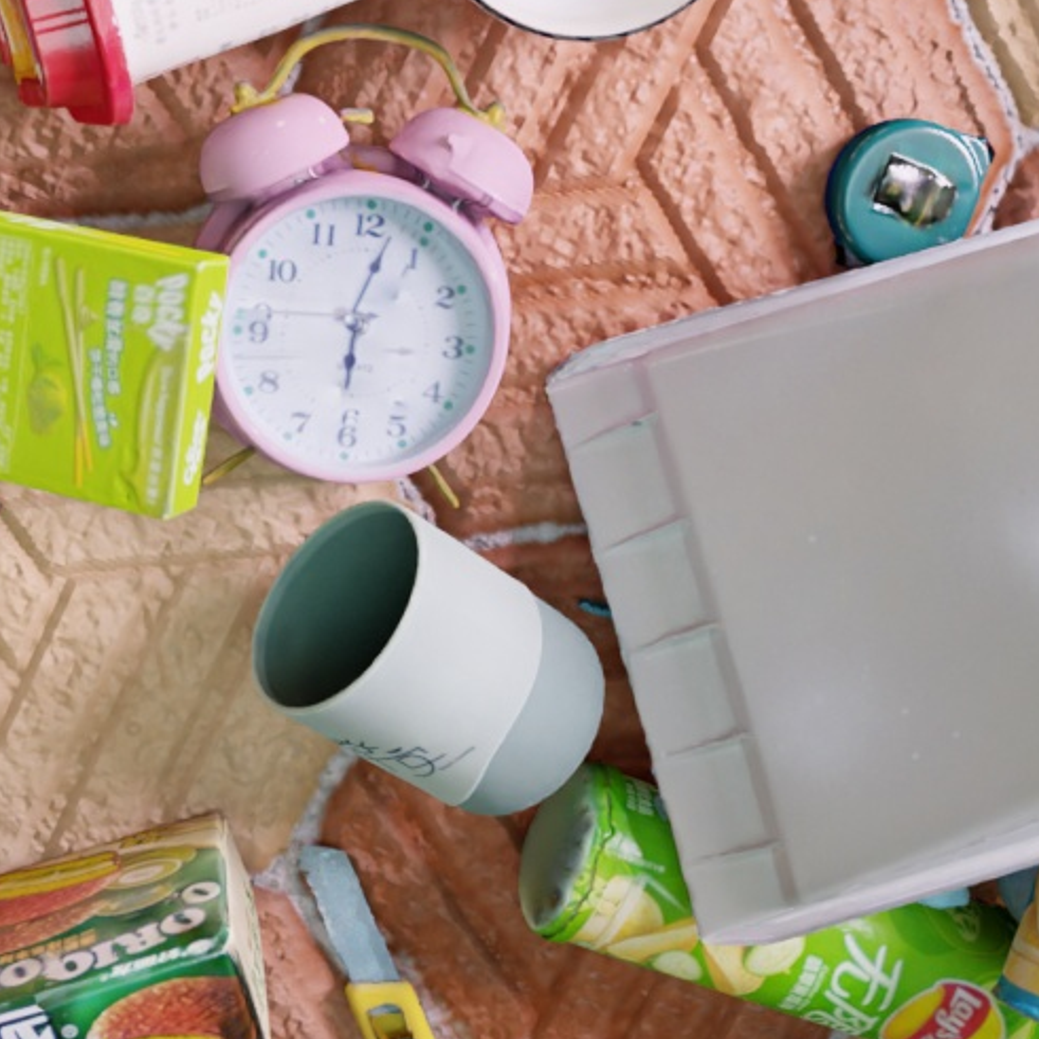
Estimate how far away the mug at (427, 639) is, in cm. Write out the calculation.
Edges: (282, 567), (584, 759)
Actual size ≈ 12.9 cm
Size in the image = √((584 - 282)² + (759 - 567)²) = 358 px
Focal length ≈ 1940 px
Distance from the camera = focal length · actual size / size in the image = 1940 · 12.9 / 358 = 69.9 cm
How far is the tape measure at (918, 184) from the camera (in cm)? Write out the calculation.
Edges: (826, 181), (985, 181)
Actual size ≈ 5.7 cm
Size in the image = 985 - 826 = 159 px
Distance from the camera = focal length · actual size / size in the image = 1940 · 5.7 / 159 = 69.5 cm
